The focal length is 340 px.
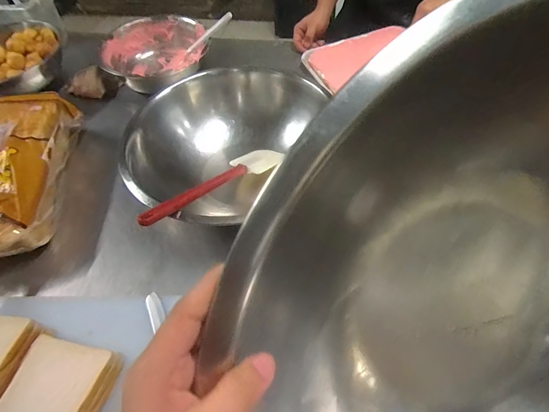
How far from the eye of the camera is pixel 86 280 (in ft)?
1.89

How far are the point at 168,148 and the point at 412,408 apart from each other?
1.913 ft

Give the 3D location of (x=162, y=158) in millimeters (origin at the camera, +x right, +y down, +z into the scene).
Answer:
(-224, -95, 672)

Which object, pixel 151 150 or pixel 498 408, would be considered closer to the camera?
pixel 498 408

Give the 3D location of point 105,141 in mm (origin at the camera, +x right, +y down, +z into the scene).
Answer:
(-413, -159, 825)

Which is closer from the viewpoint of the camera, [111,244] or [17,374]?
[17,374]

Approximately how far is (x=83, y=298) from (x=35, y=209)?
17.2 cm

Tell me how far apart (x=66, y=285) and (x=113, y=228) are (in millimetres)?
118

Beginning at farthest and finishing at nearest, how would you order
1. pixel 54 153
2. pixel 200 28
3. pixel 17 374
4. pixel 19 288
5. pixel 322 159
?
pixel 200 28
pixel 54 153
pixel 19 288
pixel 17 374
pixel 322 159

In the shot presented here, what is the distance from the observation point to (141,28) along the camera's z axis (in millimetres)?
940

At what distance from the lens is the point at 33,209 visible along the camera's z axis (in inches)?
22.42

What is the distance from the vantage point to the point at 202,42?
2.820 feet

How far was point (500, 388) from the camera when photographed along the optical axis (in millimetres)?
331

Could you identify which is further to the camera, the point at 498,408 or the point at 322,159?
the point at 498,408

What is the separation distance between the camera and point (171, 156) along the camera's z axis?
67.9 cm

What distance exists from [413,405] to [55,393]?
435 mm

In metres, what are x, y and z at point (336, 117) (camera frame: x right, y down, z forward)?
(0.029, -0.041, 0.153)

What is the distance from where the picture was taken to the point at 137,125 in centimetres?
64.4

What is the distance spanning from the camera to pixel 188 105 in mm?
668

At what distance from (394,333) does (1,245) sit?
0.59 metres

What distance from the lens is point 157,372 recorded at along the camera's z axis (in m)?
0.15

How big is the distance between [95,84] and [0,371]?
669 mm

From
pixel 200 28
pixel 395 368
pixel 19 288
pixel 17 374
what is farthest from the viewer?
pixel 200 28
